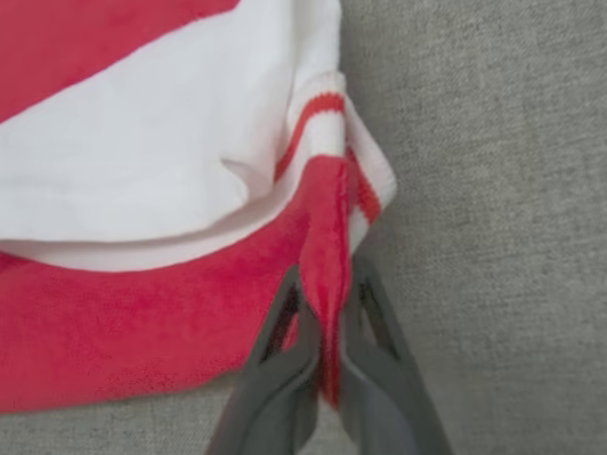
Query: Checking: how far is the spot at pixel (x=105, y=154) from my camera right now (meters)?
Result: ~0.139 m.
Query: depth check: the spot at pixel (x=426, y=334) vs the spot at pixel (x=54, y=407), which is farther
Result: The spot at pixel (x=54, y=407).
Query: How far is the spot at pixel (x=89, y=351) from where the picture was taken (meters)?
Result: ~0.151 m.
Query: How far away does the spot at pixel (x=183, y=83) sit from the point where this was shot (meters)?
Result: ~0.134 m.
